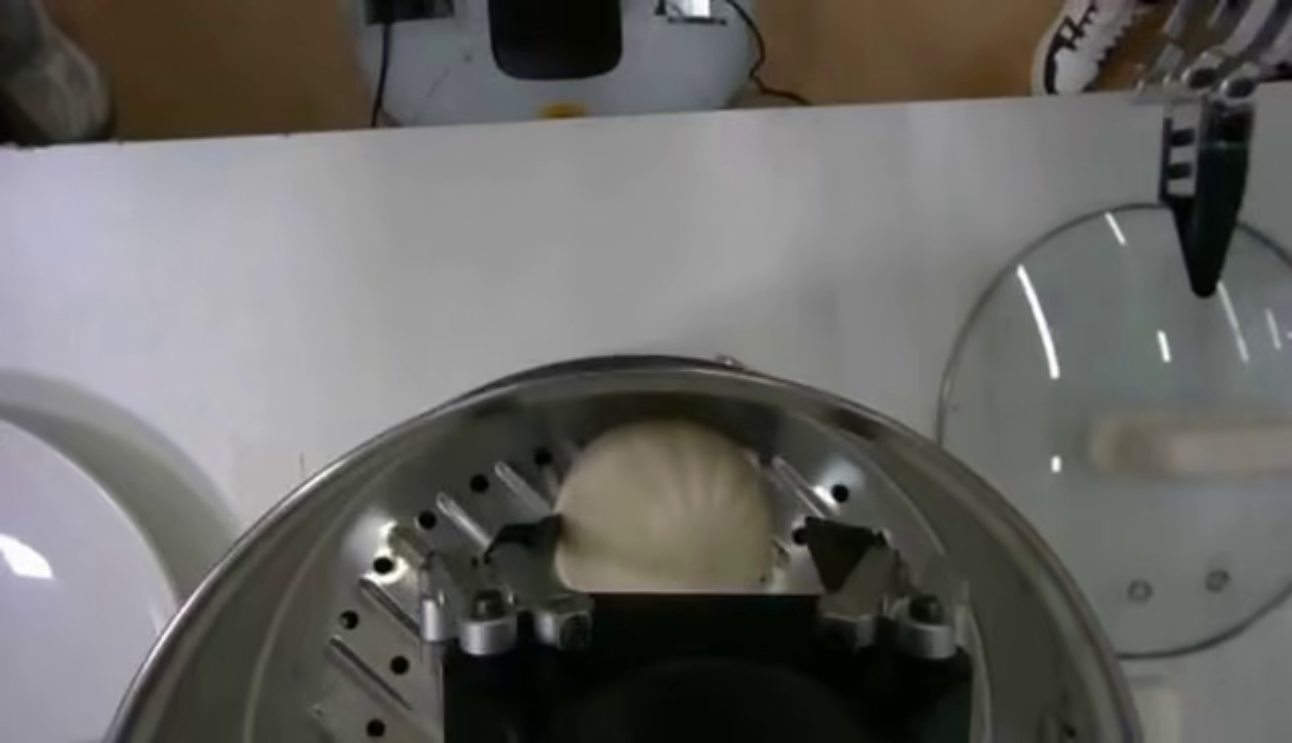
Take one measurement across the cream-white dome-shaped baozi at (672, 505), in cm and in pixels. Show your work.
Real span ≈ 8.0 cm
Opposite edges: (556, 505), (772, 505)
Span in the image = 772 - 556 = 216 px
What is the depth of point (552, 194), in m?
0.384
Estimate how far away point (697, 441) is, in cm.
22.9
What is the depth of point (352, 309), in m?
0.374
